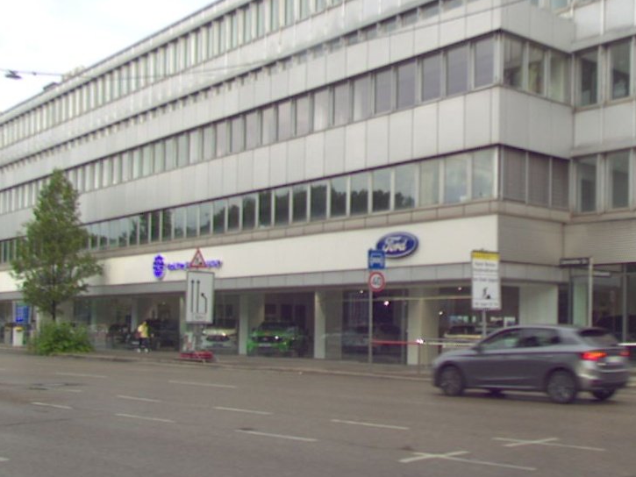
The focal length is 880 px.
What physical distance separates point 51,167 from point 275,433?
48.4 m

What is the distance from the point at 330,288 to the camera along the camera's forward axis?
33837 mm

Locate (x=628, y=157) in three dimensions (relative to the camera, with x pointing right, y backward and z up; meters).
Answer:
(10.45, -29.07, 2.64)

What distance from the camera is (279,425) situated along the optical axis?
1246cm

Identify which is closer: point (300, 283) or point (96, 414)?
point (96, 414)

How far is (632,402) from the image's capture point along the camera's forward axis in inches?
623

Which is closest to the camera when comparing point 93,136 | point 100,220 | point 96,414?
point 96,414

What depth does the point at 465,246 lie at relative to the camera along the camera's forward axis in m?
27.9

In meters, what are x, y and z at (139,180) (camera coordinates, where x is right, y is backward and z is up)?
(-9.34, -47.27, 2.94)

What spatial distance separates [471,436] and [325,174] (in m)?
23.8

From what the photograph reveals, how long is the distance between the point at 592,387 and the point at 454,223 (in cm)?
1355

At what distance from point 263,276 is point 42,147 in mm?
37842

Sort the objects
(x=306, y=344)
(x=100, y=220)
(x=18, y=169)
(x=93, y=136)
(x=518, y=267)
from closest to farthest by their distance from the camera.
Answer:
(x=518, y=267)
(x=306, y=344)
(x=100, y=220)
(x=93, y=136)
(x=18, y=169)

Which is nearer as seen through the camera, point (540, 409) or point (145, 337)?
point (540, 409)

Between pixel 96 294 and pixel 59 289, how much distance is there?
3.88 metres

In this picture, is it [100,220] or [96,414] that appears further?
[100,220]

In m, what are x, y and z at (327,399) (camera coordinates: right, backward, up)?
(0.20, -16.82, -3.04)

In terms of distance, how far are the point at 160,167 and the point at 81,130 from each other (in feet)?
65.5

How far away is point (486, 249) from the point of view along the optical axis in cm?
2718

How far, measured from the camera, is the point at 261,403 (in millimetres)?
16013

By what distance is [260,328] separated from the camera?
44.9m

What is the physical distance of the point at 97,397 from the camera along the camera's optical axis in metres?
17.1

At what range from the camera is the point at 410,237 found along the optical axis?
2983cm
